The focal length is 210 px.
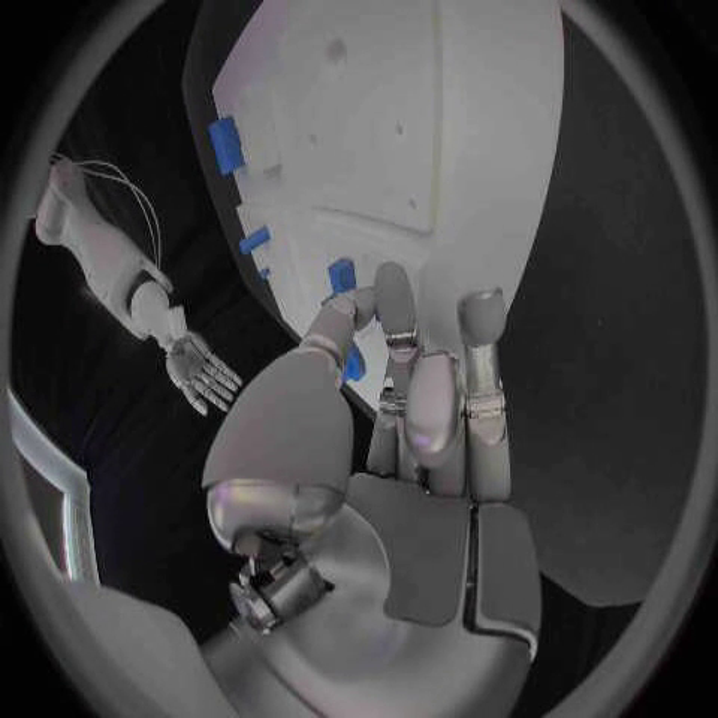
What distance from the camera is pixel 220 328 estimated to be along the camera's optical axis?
1.10 meters

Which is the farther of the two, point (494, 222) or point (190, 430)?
point (190, 430)

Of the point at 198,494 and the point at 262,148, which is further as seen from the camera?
the point at 198,494

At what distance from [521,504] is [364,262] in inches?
10.42

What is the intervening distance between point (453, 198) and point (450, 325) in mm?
64

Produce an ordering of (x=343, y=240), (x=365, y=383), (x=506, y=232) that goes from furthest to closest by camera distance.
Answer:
1. (x=365, y=383)
2. (x=343, y=240)
3. (x=506, y=232)

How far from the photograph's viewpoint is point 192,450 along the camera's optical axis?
2.343ft

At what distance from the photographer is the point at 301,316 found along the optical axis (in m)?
0.32

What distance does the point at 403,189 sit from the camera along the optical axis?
0.09 meters

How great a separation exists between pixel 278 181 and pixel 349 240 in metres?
0.11

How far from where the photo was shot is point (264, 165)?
137mm

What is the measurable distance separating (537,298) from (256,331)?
1.21 m

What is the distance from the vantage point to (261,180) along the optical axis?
7.31 inches

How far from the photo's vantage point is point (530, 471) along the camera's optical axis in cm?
13.6

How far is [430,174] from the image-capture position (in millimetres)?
76

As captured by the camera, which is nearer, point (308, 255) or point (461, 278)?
point (461, 278)

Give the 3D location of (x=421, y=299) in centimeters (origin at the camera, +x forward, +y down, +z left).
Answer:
(12.6, -3.1, -3.7)

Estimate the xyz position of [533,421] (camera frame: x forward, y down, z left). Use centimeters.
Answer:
(11.2, 3.5, -12.2)

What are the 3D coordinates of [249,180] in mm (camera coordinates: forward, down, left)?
(204, -192, 152)

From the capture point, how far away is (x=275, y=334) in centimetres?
103.1

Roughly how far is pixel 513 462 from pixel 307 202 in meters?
0.27

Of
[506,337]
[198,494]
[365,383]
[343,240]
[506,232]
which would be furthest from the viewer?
[198,494]

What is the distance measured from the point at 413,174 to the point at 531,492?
9.55 inches
